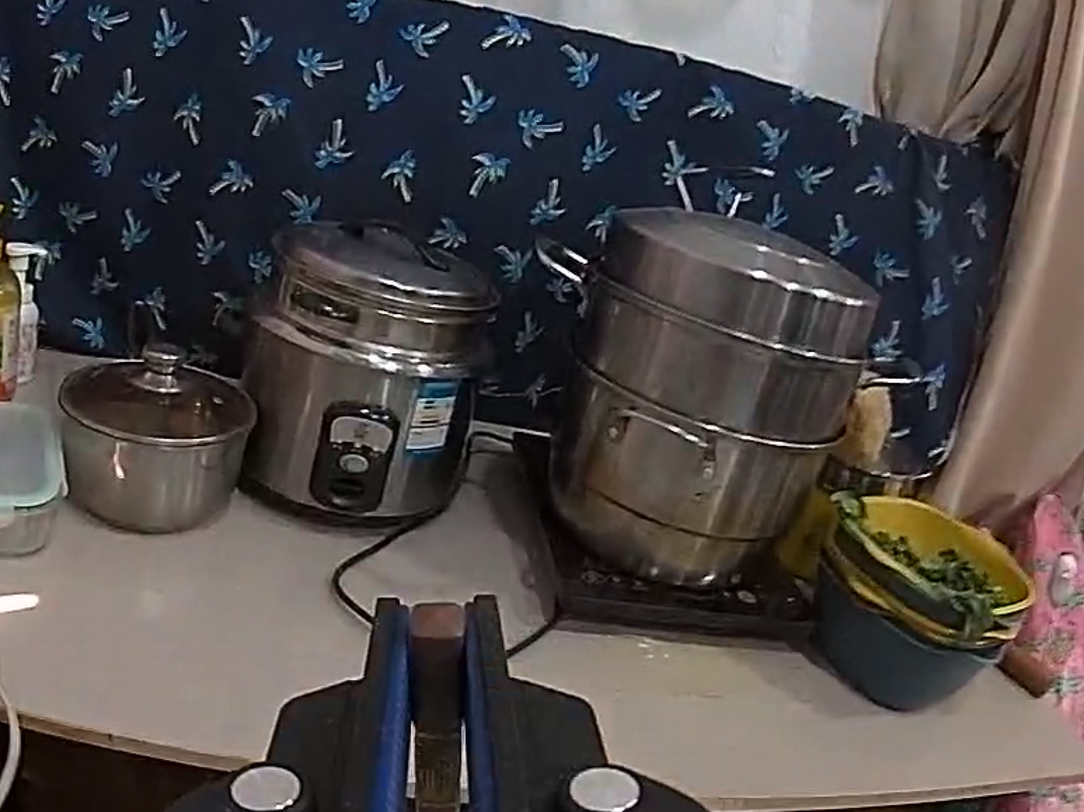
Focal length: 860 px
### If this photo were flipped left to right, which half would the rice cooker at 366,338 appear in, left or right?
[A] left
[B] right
B

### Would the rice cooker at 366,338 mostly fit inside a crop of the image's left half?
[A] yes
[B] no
A

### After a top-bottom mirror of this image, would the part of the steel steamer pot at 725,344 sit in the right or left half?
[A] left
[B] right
B

